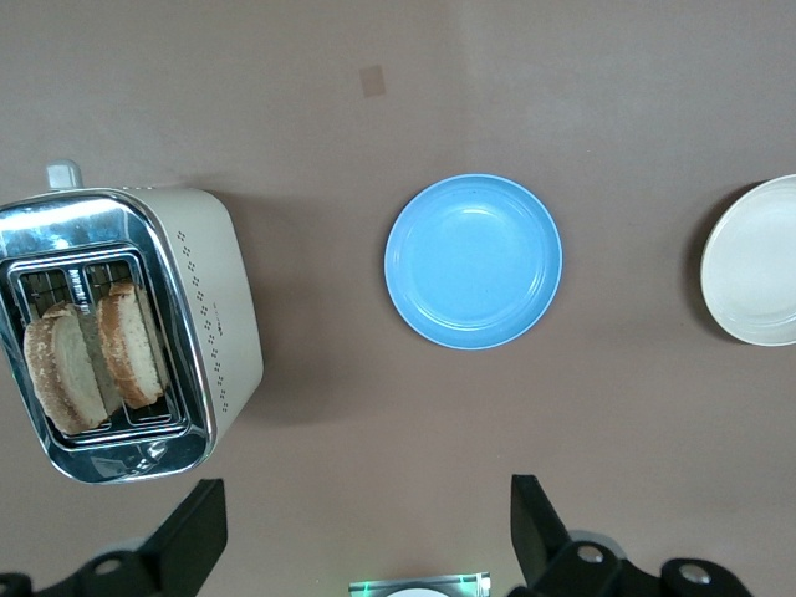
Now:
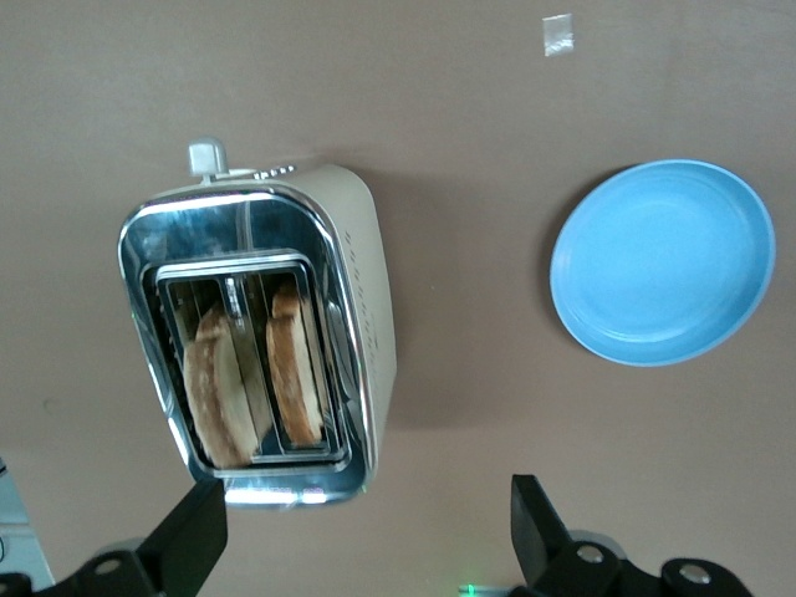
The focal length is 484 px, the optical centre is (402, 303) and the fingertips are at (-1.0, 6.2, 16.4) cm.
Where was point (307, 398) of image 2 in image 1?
[137, 363]
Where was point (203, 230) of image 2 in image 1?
[48, 229]
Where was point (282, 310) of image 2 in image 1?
[117, 292]
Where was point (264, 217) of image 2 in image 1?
[99, 215]
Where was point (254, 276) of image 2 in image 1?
[100, 268]
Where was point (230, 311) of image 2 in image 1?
[76, 297]
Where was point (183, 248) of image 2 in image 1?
[31, 244]
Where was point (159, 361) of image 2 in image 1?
[12, 344]
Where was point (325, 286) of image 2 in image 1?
[154, 272]
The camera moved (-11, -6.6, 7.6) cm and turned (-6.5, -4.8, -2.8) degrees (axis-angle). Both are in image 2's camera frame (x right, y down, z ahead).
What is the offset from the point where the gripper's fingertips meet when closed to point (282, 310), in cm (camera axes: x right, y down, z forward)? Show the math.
Same point in image 1: (117, 292)
Lens distortion: small
Corrected for the turn = (117, 292) rotated by (6.5, 4.8, 2.8) degrees = (169, 226)
Disparity in x = 169 - 282 = -113 px
Pixels from centre = 169 - 402 = -233 px
Depth = (focal length * move right - pixels from centre * move ahead) / disparity = (484 * (-11) - (-233) * 7.6) / (-113) = (-5324 - (-1770.8)) / (-113) = -3553.2 / (-113) = 31.4 cm
Right of the camera = (x - centre x) * depth / focal length = (282 - 402) * 31.4 / 484 = -7.8 cm
Down from the camera = (y - centre y) * depth / focal length = (310 - 303) * 31.4 / 484 = 0.5 cm
From the fingertips = (right, down, depth) - fingertips = (-7.8, 0.5, 31.4) - (-1.0, 6.2, 16.4) = (-6.8, -5.7, 15.0) cm
Between the fingers? no
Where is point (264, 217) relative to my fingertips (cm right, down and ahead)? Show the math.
Same point in image 1: (99, 215)
Lens distortion: small
Corrected for the turn = (99, 215) rotated by (6.5, 4.8, 2.8) degrees = (151, 149)
Disparity in x = 151 - 264 = -113 px
Pixels from centre = 151 - 402 = -251 px
Depth = (focal length * move right - pixels from centre * move ahead) / disparity = (484 * (-11) - (-251) * 7.6) / (-113) = (-5324 - (-1907.6)) / (-113) = -3416.4 / (-113) = 30.2 cm
Right of the camera = (x - centre x) * depth / focal length = (264 - 402) * 30.2 / 484 = -8.6 cm
Down from the camera = (y - centre y) * depth / focal length = (217 - 303) * 30.2 / 484 = -5.4 cm
From the fingertips = (right, down, depth) - fingertips = (-8.6, -5.4, 30.2) - (-1.0, 6.2, 16.4) = (-7.6, -11.6, 13.8) cm
Between the fingers? no
